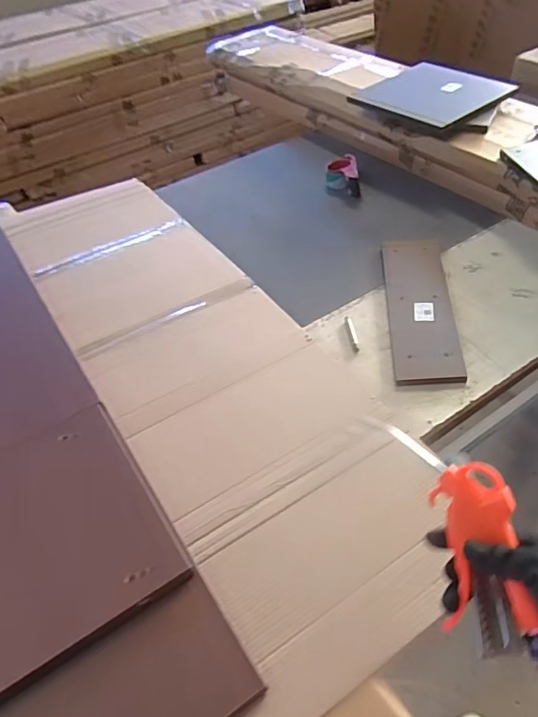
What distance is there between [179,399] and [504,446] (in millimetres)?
1049

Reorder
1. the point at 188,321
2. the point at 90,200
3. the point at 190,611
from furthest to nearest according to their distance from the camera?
the point at 90,200 → the point at 188,321 → the point at 190,611

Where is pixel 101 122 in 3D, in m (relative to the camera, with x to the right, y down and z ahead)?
(-0.683, -0.979, 2.430)

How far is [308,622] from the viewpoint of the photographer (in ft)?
1.802

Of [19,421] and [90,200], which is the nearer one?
[19,421]

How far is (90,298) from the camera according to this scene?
1.058 m

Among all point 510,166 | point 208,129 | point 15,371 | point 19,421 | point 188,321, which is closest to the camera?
point 19,421

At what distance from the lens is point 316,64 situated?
182.3 centimetres

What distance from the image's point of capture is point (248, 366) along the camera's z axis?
0.874m

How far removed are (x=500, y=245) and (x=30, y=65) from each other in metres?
2.001

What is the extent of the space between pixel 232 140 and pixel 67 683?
2638 mm

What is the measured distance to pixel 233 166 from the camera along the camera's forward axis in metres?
1.743

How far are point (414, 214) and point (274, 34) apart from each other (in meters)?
1.201

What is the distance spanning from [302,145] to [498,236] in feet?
2.665

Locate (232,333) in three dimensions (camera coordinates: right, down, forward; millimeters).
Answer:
(-58, -36, 931)

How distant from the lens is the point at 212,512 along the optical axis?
26.27 inches

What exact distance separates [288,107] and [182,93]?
96.6 cm

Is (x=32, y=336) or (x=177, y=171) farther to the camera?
(x=177, y=171)

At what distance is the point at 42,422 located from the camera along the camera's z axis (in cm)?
78.4

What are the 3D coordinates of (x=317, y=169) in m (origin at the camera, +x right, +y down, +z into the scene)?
(0.167, -0.558, 1.587)

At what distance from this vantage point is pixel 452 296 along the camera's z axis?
1049 millimetres

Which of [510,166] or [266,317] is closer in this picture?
[266,317]

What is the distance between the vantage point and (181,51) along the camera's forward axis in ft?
8.164
